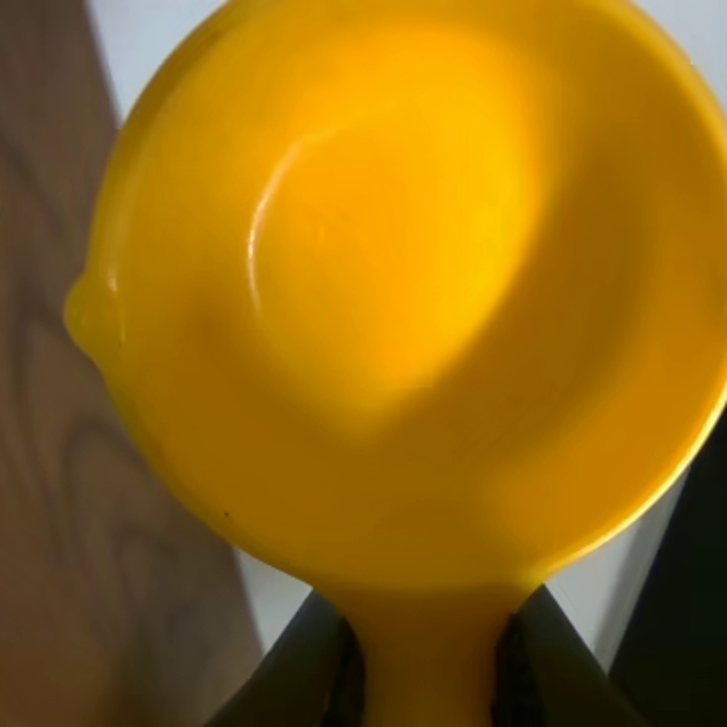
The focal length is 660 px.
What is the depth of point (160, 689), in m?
0.583
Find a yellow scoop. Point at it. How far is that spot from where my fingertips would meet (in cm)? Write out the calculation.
Where the fingertips would meet: at (430, 596), depth ≈ 9.5 cm
Yellow scoop: at (421, 301), depth ≈ 9.6 cm
Ahead = object depth - fingertip depth = 9.6 - 9.5 = 0.1 cm
Right of the fingertips ≈ -0.1 cm
Down from the fingertips ≈ -4.3 cm
Distance = √(ahead² + right² + down²) = √(0.1² + (-0.1)² + (-4.3)²) = 4.3 cm
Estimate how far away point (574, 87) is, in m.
0.085
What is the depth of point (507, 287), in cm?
9.6
